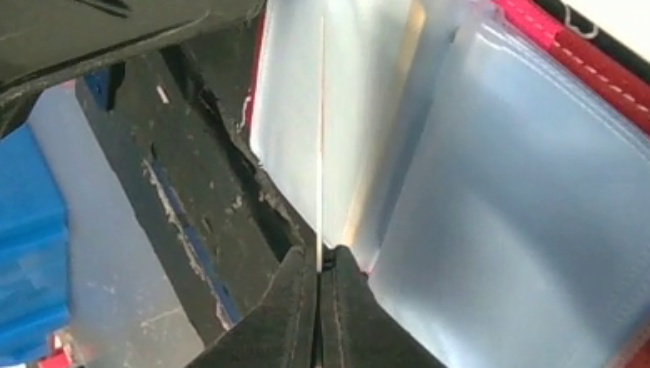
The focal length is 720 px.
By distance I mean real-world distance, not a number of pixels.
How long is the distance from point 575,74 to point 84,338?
0.637 m

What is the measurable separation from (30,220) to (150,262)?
0.190m

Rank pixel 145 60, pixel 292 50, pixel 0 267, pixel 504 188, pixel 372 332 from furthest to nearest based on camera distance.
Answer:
pixel 0 267
pixel 145 60
pixel 292 50
pixel 504 188
pixel 372 332

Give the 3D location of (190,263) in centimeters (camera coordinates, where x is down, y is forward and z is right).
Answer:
(3.9, 36.1, -6.6)

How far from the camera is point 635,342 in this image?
13.8 cm

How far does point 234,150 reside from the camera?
31.1 centimetres

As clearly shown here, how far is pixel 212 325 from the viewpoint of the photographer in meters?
0.359

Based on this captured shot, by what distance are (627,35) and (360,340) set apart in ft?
0.160

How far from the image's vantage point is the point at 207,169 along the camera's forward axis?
0.323 metres

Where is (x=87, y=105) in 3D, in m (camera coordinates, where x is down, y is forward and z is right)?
(-0.048, 0.444, -0.146)

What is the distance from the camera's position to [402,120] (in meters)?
0.174

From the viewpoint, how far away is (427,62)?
162mm

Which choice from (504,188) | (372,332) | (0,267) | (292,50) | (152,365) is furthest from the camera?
(0,267)

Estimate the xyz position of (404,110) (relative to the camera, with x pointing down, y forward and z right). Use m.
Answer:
(-0.018, 0.172, 0.019)

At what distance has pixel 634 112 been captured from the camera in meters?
0.128

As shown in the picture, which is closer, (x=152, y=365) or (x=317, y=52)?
(x=317, y=52)

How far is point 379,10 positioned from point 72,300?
1.941ft

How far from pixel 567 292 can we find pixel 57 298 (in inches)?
24.07

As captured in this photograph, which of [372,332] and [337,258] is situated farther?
[337,258]

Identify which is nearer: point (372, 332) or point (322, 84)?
point (372, 332)

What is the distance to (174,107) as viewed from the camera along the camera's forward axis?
33.5cm

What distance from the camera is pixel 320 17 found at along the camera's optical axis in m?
0.188

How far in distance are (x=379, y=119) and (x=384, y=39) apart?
21mm
